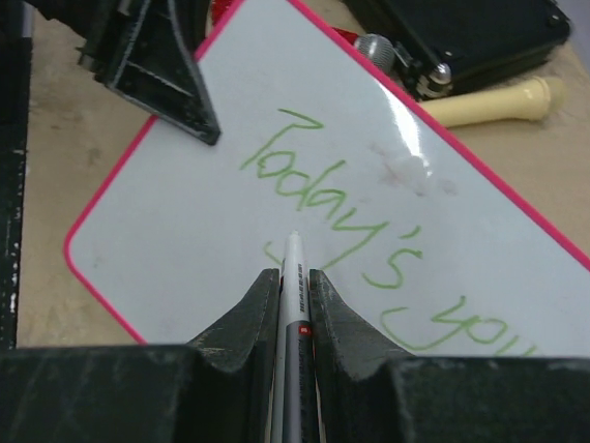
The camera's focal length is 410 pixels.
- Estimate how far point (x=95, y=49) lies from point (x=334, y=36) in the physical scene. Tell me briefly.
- About 15.6 cm apart.
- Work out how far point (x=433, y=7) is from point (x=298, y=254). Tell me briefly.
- approx 44.7 cm
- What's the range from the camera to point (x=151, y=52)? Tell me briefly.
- About 27.9 cm from the camera.
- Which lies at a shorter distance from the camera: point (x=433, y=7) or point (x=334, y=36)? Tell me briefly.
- Point (x=334, y=36), by the look of it.
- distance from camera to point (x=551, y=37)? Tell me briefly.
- I'd say 47.9 cm.
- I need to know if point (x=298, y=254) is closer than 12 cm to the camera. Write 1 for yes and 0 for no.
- 0
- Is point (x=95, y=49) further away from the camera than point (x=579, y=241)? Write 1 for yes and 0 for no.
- 0
